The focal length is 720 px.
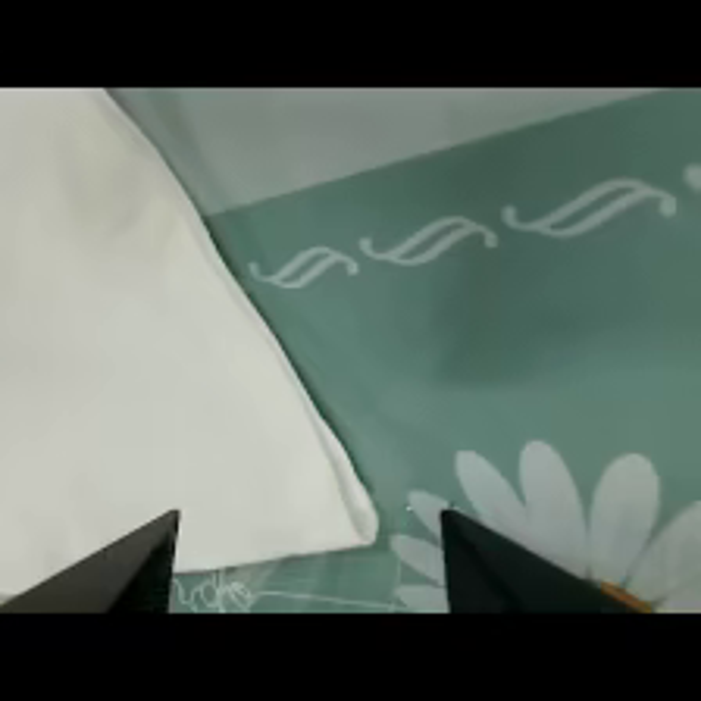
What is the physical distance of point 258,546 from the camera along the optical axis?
0.833 ft

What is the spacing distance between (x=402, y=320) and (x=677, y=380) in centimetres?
6.3

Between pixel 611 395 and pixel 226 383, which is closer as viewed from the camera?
pixel 611 395

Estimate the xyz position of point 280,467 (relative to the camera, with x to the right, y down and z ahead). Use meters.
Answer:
(-0.008, 0.025, 0.227)

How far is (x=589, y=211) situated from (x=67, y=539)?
26.5 centimetres

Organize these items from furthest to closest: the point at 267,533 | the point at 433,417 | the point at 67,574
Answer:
the point at 267,533
the point at 433,417
the point at 67,574

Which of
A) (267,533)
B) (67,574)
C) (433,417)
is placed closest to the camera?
(67,574)

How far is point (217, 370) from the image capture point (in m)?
0.22

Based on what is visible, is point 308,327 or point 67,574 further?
point 308,327

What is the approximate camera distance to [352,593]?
0.798ft

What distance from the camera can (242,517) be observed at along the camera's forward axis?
0.819 ft

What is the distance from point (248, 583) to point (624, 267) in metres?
0.18

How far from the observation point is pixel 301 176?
0.17m

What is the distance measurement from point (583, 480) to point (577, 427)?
0.01 meters

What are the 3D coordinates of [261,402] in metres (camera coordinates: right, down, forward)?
(-0.013, 0.004, 0.217)

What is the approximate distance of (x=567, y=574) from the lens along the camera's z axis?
5.93 inches

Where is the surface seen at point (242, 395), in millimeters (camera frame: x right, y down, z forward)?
(-19, 2, 219)

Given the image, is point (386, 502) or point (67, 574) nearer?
point (67, 574)

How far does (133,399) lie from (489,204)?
0.469 ft

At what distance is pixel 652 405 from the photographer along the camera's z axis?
0.16 meters

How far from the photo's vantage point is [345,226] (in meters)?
0.17

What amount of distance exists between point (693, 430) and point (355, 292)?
8.3 cm

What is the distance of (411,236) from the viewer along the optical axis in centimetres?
16.8
